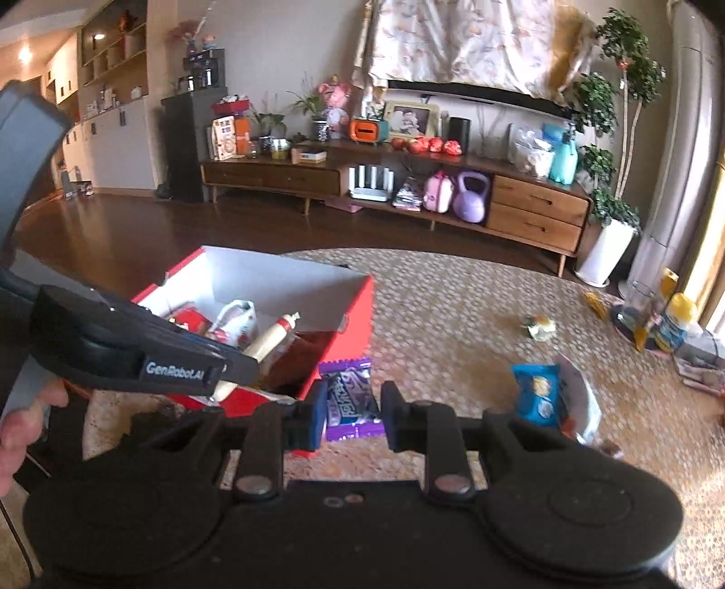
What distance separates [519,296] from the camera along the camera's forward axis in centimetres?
58.2

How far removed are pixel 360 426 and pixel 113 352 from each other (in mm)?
97

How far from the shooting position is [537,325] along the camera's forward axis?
0.465 meters

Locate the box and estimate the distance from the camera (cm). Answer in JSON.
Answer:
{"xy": [363, 298], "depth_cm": 39.8}

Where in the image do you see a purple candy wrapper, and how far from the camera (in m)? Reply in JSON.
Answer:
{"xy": [348, 393], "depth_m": 0.138}

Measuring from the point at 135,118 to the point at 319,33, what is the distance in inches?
73.71

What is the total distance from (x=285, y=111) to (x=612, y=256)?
2.270 meters

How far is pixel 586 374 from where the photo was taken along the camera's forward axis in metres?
0.424

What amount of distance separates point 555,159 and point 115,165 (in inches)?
152.89

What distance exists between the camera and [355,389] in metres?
0.139

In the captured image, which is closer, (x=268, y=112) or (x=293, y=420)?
(x=293, y=420)

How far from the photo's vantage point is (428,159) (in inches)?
62.69

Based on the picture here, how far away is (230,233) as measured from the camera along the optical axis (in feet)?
6.403

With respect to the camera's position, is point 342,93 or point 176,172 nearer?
point 342,93

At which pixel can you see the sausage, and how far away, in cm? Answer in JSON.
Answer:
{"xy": [272, 337], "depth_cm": 22.9}

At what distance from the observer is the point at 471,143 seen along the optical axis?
174.4cm

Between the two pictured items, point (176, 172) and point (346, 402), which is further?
point (176, 172)

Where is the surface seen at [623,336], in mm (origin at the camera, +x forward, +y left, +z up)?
(486, -505, -53)

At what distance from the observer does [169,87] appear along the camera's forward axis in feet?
7.093

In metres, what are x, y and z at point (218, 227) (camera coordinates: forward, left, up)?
(2.010, 0.885, 0.521)
